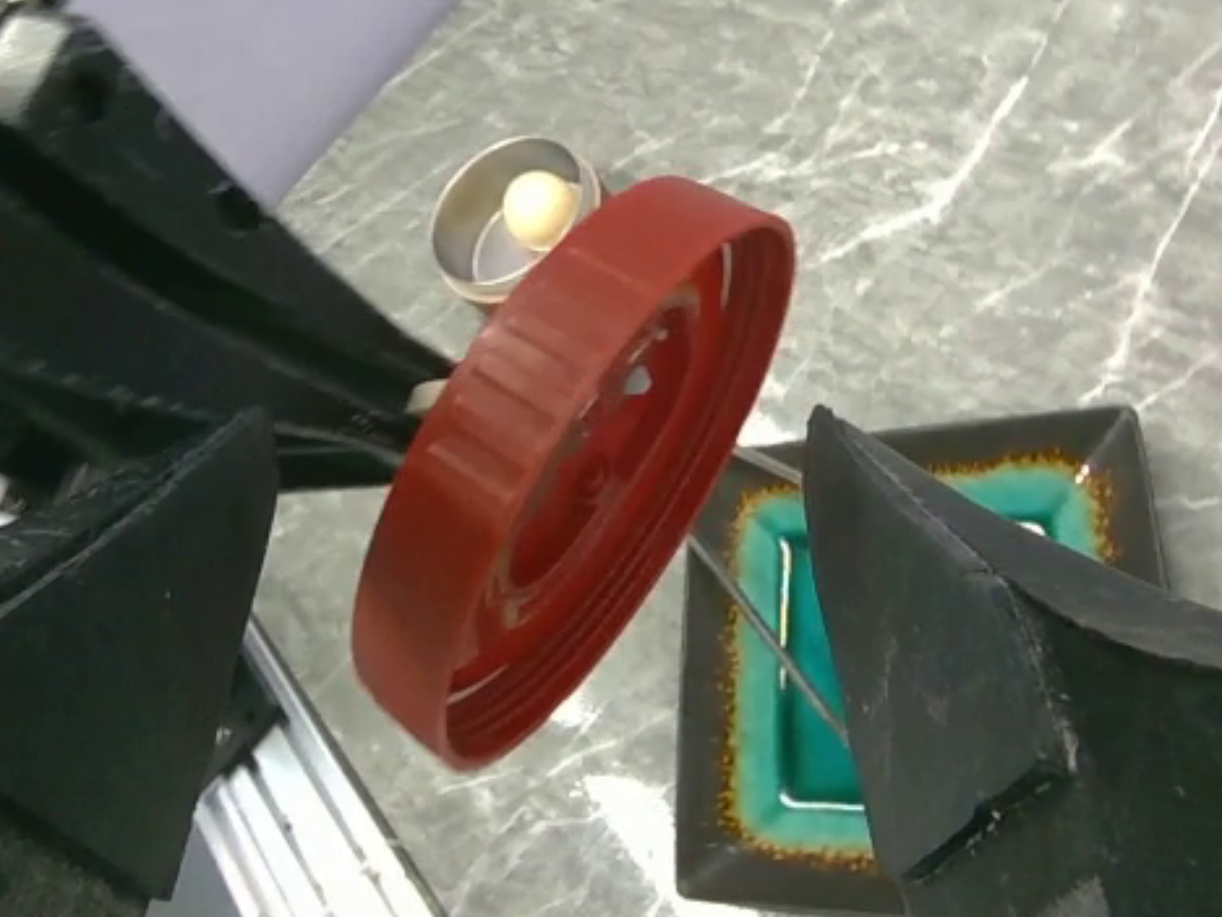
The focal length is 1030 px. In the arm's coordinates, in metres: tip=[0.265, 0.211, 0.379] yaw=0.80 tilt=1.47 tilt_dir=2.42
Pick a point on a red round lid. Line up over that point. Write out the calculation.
Red round lid: at (518, 487)
Going straight down, the gripper lands at: (977, 793)
Gap right in the image: about -0.001 m
Gap up in the image: about -0.008 m, ignoring height (the point only appears above the landing spot because of the viewpoint)
Image right, in the arm's axes = (cos(yaw), sin(yaw)) = (cos(0.80), sin(0.80)) = (0.697, 0.717)
Image up, in the arm's axes = (-sin(yaw), cos(yaw)) = (-0.717, 0.697)
Move = gap right * image right + gap up * image up = -0.001 * (0.697, 0.717) + (-0.008) * (-0.717, 0.697) = (0.005, -0.006) m
Goal = tip + move = (0.265, 0.211) + (0.005, -0.006) = (0.270, 0.205) m
Distance to move = sqrt(0.005^2 + (-0.006)^2) = 0.008 m
Lined up before moving (within 0.02 m)? 0.008 < 0.02, so yes
